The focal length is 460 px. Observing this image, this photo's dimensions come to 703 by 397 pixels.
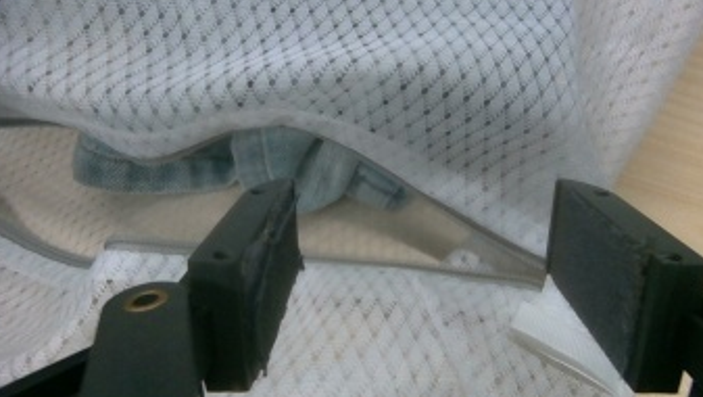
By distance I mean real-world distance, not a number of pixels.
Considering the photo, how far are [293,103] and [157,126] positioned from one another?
0.167 feet

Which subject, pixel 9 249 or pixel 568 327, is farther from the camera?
pixel 9 249

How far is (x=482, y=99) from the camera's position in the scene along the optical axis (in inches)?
5.84

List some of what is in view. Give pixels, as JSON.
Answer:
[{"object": "bag", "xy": [631, 24]}]

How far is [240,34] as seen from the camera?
0.157 m

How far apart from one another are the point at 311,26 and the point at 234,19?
0.087 ft

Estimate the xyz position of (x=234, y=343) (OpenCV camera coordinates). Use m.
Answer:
(-0.016, 0.020, 0.066)

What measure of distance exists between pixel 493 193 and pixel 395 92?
0.173 feet

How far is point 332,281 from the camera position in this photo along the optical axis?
0.178 metres

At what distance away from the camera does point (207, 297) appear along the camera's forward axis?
65 mm

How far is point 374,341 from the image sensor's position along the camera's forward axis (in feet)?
0.546

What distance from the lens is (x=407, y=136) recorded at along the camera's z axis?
0.522ft

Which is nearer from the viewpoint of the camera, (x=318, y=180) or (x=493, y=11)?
(x=493, y=11)

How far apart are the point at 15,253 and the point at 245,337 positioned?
8.16 inches

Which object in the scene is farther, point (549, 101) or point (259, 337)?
point (549, 101)

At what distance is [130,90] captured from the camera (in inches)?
6.38

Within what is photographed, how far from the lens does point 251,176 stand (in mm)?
206

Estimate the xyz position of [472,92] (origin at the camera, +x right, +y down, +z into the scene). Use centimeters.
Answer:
(4.1, -3.5, 14.8)
